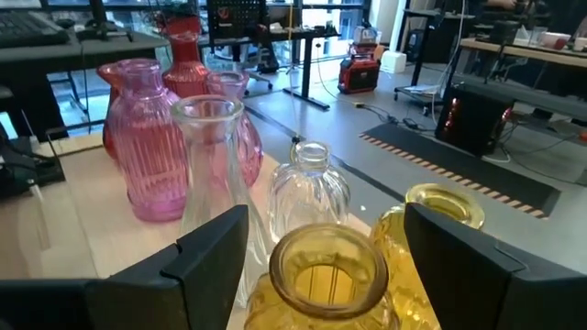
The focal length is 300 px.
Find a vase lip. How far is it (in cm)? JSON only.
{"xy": [339, 312], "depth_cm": 8.1}
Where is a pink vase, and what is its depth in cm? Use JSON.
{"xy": [227, 82], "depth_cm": 24.1}
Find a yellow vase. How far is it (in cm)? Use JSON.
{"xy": [435, 196], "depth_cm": 14.6}
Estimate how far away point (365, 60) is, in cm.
354.6
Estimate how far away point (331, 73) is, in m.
4.12
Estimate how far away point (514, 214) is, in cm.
183.1
